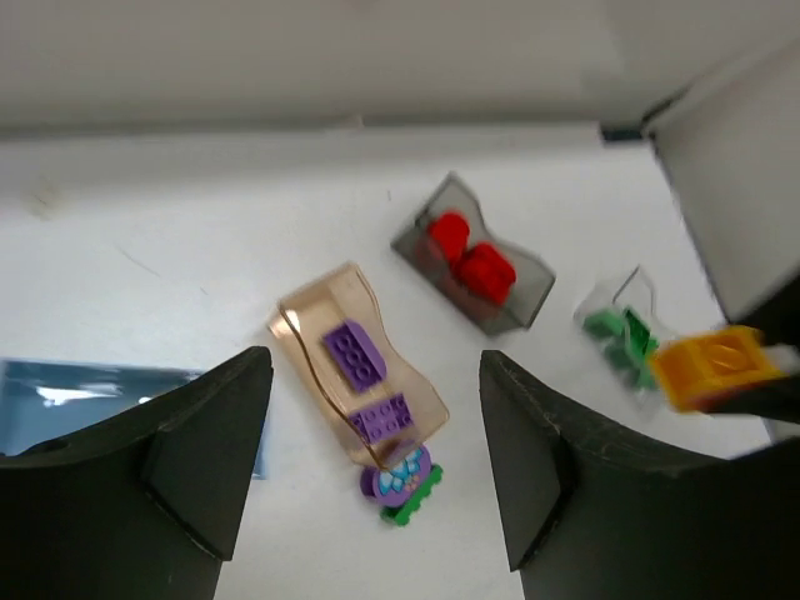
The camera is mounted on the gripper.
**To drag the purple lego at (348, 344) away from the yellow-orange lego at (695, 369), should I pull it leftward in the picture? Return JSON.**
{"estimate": "yes"}

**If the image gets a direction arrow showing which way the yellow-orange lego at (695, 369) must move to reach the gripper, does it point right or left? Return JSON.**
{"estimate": "left"}

